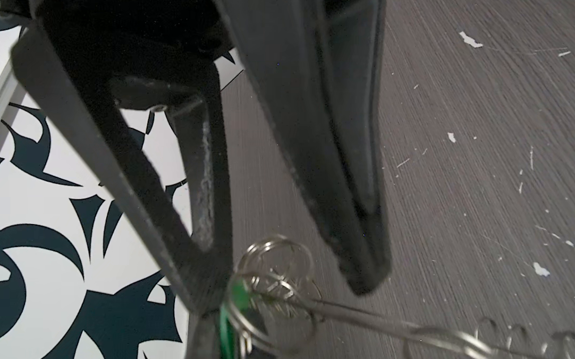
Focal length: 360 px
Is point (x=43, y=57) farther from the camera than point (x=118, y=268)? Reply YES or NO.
NO

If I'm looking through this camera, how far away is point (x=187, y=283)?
approx. 8.6 cm

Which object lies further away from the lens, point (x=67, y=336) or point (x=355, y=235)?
point (x=67, y=336)

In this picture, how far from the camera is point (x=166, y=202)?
approx. 8.7 cm

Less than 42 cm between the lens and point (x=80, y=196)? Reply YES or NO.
NO

